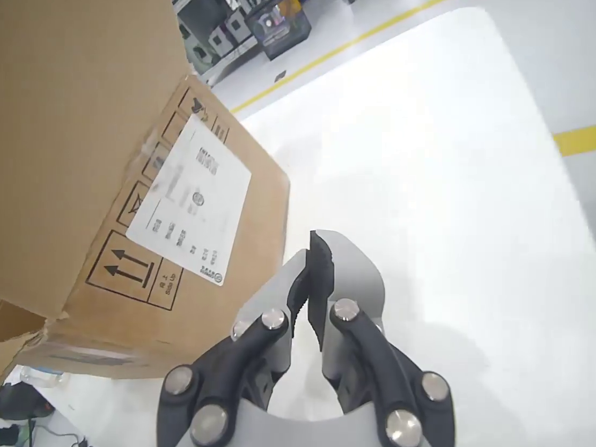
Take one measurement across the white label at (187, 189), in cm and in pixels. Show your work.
Actual size ≈ 7.2 cm
Edge pixels: (157, 174), (239, 217)
Size in pixels = √((239 − 157)² + (217 − 174)²) = 93 px
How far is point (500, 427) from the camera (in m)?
0.117
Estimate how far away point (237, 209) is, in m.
0.227
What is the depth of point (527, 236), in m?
0.151
